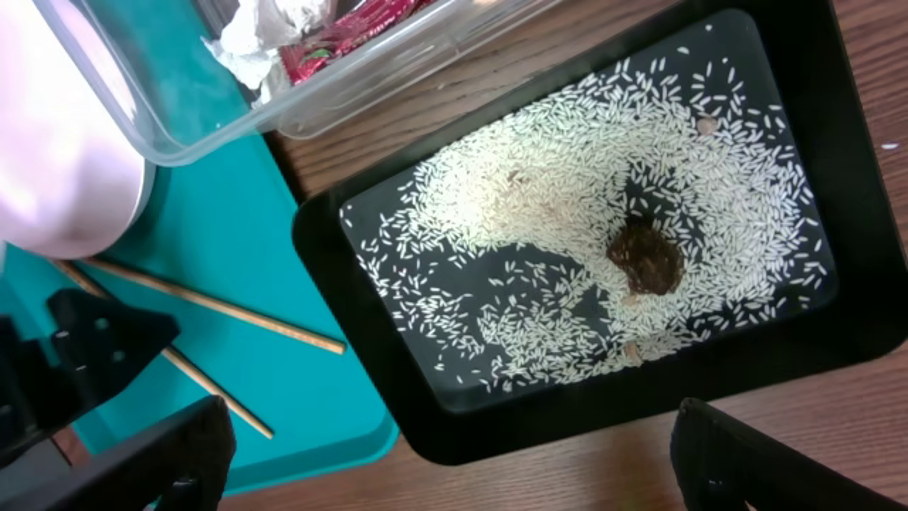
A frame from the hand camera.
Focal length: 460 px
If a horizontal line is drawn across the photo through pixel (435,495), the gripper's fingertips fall above it.
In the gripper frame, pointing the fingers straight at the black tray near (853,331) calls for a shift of 21.2 cm to the right and 6.6 cm down.
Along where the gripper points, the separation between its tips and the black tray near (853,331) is 13.2 cm.
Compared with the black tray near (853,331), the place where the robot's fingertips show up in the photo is lower.
